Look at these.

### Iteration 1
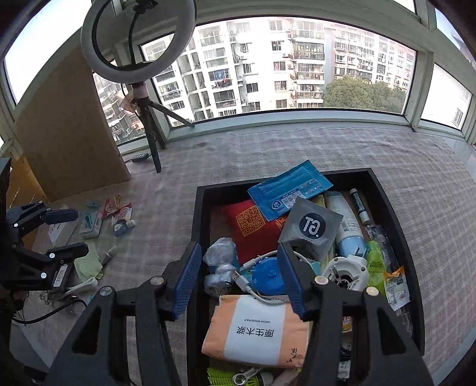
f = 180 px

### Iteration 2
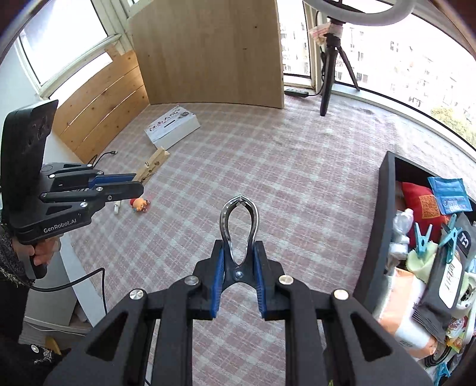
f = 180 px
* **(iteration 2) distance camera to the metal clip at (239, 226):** 0.261 m.
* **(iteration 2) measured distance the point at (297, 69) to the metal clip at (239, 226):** 0.481 m.
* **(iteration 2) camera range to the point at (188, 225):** 0.281 m.
